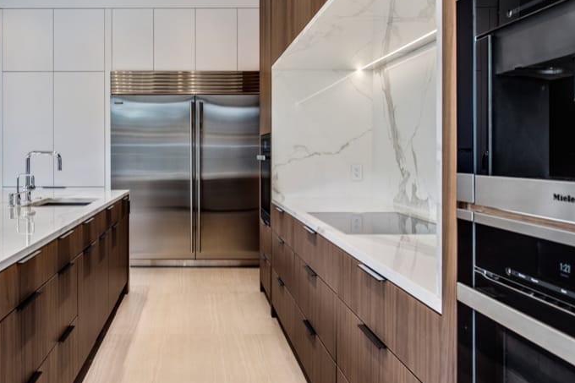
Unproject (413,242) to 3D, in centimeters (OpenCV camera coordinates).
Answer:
(40, 16, 178)

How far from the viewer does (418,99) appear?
2384 millimetres

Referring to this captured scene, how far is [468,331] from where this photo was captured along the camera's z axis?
1.06m

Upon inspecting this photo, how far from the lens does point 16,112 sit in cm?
464

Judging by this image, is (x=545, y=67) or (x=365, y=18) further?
(x=365, y=18)

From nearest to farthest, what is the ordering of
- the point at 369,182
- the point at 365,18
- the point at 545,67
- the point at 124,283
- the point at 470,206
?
the point at 545,67
the point at 470,206
the point at 365,18
the point at 369,182
the point at 124,283

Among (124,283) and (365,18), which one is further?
(124,283)

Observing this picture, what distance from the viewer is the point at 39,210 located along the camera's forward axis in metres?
2.47

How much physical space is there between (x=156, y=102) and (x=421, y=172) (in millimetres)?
3061

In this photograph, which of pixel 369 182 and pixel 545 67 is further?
pixel 369 182

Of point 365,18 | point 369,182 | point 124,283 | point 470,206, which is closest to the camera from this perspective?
point 470,206

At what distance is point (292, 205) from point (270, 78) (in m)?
1.17

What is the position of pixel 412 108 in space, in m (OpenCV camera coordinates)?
(0.56, -0.39, 2.45)

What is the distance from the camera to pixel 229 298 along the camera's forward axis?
13.3 feet

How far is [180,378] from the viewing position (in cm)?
256

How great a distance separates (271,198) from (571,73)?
113 inches

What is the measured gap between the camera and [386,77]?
2.75 m

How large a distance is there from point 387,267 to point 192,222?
12.2ft

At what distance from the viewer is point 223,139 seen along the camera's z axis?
490 centimetres

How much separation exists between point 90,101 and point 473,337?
454 cm

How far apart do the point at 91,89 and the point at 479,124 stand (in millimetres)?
4501

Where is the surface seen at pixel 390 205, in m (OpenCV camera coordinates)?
(0.51, 0.06, 2.79)

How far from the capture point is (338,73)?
3.10m
